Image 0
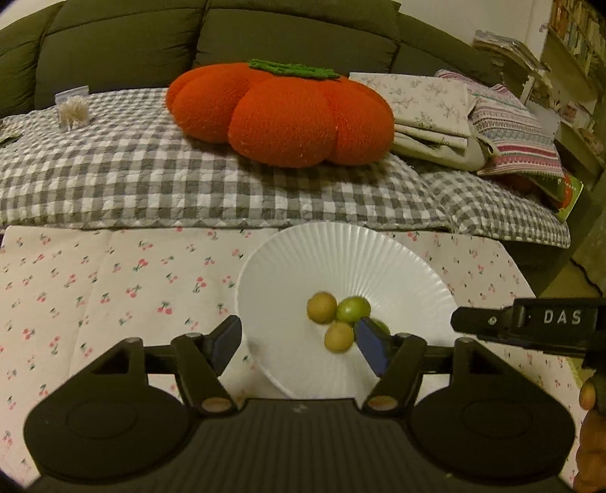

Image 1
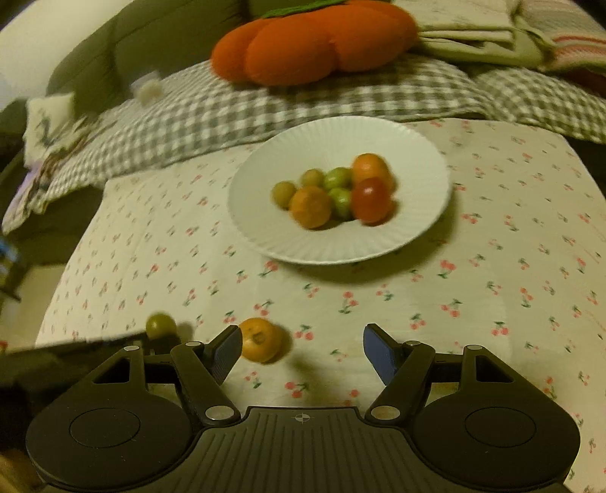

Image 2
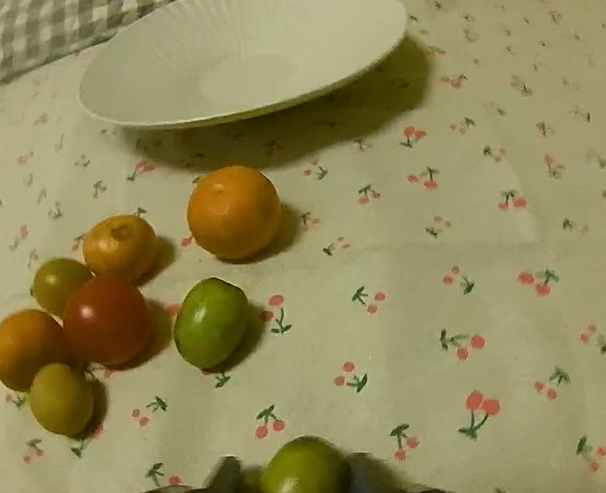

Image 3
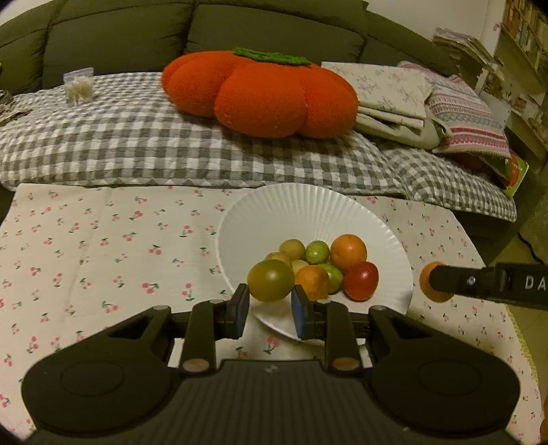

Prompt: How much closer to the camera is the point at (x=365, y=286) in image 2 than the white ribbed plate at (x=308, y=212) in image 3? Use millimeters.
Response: 113 mm

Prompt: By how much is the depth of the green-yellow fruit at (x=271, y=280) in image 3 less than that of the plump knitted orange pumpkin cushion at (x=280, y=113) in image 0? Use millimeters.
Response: 141 mm

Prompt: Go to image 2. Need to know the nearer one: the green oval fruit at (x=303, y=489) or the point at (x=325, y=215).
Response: The green oval fruit at (x=303, y=489)

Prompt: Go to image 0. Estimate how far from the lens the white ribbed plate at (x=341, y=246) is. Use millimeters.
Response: 309 mm

